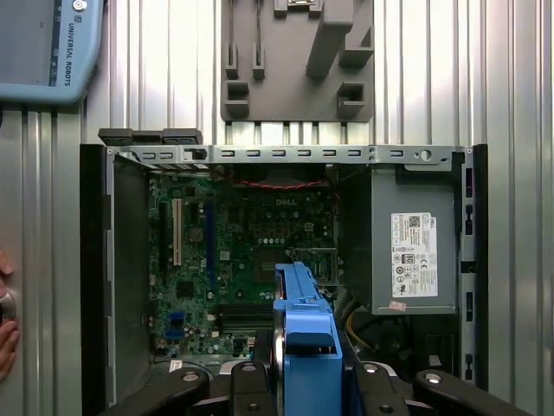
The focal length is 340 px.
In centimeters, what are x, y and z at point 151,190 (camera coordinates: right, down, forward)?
(-16.5, -2.9, 44.8)

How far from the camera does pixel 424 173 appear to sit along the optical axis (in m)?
0.315

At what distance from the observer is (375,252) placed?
1.031ft

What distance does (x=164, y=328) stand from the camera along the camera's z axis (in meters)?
0.448

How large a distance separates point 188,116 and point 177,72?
0.206 ft

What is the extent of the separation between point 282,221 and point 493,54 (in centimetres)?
38.3

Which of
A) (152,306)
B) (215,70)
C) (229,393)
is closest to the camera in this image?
(229,393)

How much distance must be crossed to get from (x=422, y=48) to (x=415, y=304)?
0.363 m

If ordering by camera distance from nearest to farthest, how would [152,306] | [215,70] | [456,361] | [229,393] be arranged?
[229,393] < [456,361] < [152,306] < [215,70]

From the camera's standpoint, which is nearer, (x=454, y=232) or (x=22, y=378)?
(x=454, y=232)

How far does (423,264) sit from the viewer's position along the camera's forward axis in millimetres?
315

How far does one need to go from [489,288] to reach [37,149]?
2.153ft

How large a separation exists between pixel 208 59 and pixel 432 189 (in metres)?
0.342

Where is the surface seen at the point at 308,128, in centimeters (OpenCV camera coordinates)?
(4.3, -11.5, 47.2)

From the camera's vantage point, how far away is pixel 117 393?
30.5 cm

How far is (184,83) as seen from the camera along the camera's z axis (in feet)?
1.538

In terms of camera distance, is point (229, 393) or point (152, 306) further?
point (152, 306)

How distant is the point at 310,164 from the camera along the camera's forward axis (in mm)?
301

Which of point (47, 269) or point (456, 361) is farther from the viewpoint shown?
point (47, 269)

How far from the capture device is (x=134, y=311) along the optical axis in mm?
396

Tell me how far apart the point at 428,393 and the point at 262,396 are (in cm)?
4.9

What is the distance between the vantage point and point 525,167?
480 mm

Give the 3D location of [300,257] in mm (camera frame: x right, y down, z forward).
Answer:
(31, 59, 448)
